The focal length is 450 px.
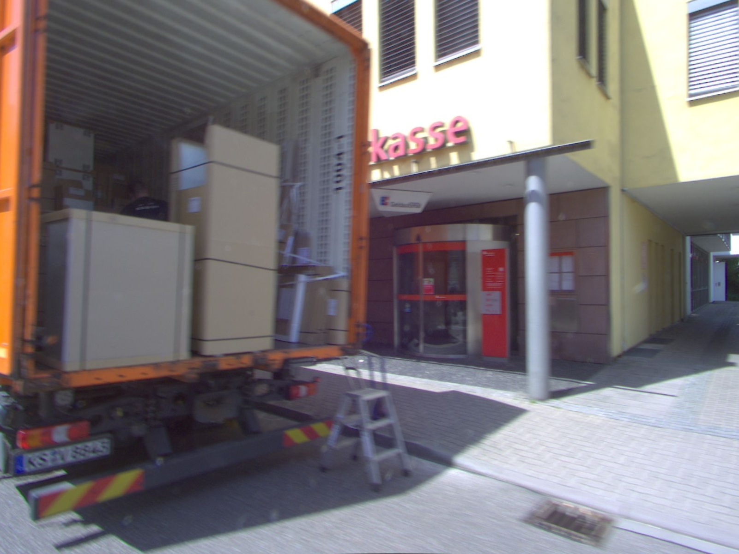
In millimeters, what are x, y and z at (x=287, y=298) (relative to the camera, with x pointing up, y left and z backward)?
(-210, 819, -4591)

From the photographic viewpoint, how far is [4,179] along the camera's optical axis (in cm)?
268

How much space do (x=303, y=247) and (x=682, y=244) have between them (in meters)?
16.0

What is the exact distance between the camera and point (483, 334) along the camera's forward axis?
27.3ft

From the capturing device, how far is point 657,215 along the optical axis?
11360mm

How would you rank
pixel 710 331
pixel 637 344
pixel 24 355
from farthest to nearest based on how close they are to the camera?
pixel 710 331
pixel 637 344
pixel 24 355

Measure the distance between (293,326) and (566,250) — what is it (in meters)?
5.84

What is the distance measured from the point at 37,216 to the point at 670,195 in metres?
10.3

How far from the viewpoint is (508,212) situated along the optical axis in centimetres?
897

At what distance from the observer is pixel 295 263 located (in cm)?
499

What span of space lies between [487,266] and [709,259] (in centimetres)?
2701

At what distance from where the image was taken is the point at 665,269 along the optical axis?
12557 mm

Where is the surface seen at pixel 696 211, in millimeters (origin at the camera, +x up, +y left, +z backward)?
(1584, -8173, -10965)

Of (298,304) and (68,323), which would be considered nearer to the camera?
(68,323)

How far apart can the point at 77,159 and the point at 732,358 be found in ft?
37.8

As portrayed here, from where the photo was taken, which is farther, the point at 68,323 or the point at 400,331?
the point at 400,331

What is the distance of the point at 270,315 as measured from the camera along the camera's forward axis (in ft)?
12.1

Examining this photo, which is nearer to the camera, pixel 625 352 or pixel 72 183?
pixel 72 183

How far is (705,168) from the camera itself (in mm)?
7636

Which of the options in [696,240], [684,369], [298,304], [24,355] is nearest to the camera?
[24,355]

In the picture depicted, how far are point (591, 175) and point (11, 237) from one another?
7067 mm

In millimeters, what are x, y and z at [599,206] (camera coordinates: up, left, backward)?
(1207, -4073, -7852)

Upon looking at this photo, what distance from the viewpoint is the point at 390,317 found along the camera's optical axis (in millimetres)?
10958
